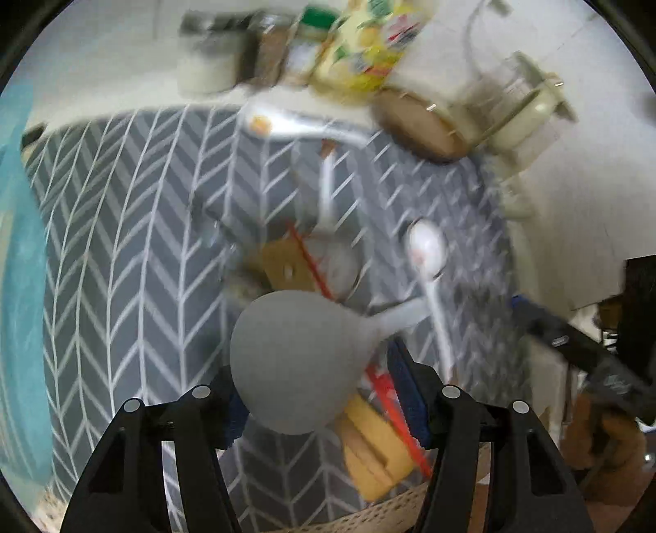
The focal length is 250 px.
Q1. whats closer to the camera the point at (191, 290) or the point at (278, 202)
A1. The point at (191, 290).

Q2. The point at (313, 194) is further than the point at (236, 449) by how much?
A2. 0.068 meters.

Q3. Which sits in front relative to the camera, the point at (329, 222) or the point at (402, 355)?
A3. The point at (402, 355).

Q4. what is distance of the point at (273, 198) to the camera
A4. 0.178 meters.

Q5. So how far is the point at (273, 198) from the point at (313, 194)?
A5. 0.032 meters.

